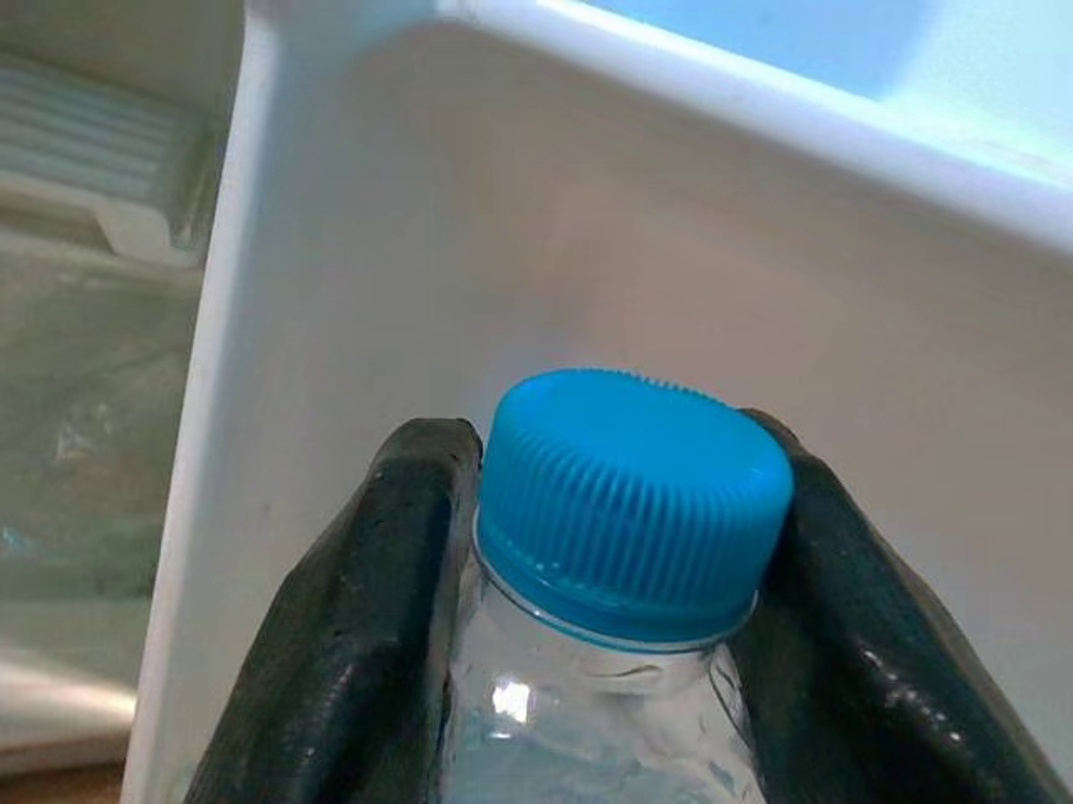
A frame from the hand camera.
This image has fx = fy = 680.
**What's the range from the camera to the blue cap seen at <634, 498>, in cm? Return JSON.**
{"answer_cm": 6.0}

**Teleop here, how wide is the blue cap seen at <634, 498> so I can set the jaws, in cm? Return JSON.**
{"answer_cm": 3.0}

